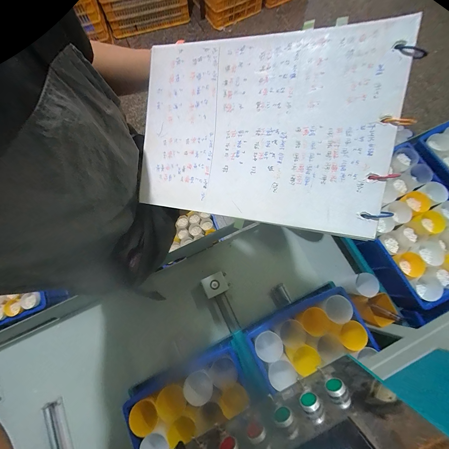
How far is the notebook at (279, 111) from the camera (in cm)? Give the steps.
Opposite edges: (144, 127), (396, 127)
Physical size: about 29.0 cm
Size in the image = 396 - 144 = 252 px
Focal length: about 220 px
Depth = focal length * physical size / size in the image = 220 * 29.0 / 252 = 25.3 cm
